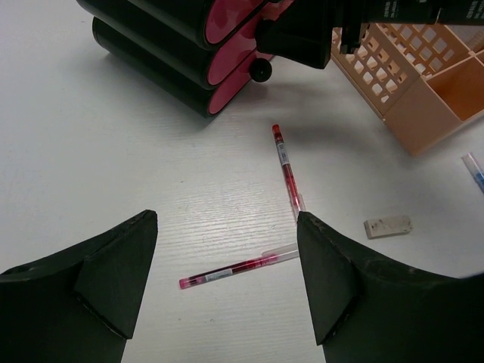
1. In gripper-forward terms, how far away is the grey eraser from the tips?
The gripper's remaining advance to be level with the grey eraser is 0.105 meters.
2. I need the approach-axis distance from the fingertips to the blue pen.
The forward offset of the blue pen from the gripper's fingertips along the tool axis is 0.197 meters.
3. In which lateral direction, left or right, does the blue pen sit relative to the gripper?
With respect to the fingers, the blue pen is located on the right.
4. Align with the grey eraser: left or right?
Compared with the jaws, the grey eraser is off to the right.
